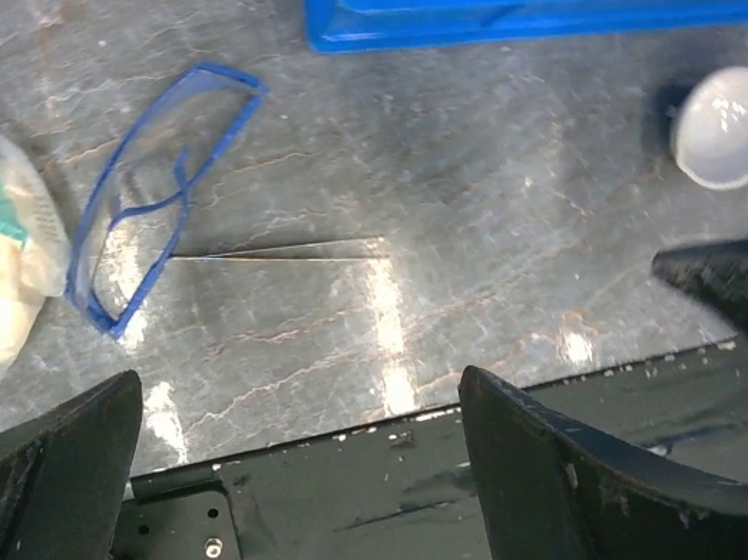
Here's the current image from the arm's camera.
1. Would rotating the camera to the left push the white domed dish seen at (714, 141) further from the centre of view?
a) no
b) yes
b) yes
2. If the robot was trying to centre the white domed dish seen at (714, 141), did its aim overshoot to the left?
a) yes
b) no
a) yes
